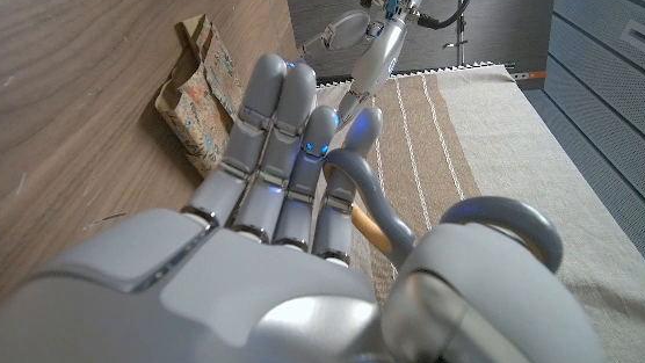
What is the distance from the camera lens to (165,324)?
2.07 inches

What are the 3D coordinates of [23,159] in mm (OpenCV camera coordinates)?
(-192, -13, 172)

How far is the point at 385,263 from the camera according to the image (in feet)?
2.054

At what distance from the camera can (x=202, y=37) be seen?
0.356m

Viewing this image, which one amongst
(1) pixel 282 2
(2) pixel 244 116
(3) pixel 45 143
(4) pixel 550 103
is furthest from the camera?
(4) pixel 550 103

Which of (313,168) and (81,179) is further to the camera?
(81,179)

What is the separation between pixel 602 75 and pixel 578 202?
1.403 m

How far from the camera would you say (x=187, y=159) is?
0.332 meters

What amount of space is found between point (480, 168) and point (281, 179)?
0.830 m

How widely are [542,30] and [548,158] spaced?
1671 millimetres

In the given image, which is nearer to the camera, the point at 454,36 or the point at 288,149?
the point at 288,149

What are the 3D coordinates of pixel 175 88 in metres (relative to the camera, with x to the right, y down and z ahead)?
(-0.169, -0.099, 0.304)

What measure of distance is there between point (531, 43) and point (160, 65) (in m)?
2.417

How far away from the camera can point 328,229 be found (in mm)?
110

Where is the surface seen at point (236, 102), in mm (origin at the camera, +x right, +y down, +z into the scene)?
(-131, -111, 398)

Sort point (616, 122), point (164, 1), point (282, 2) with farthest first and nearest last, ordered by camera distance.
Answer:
point (616, 122) > point (282, 2) > point (164, 1)

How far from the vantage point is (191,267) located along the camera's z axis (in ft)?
0.207

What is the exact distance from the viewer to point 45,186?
0.182m

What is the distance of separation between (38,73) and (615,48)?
2.245 m

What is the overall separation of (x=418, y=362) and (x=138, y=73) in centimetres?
32.4

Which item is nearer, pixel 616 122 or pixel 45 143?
pixel 45 143

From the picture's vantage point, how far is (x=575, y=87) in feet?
5.344

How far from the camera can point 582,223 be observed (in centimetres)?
60.4
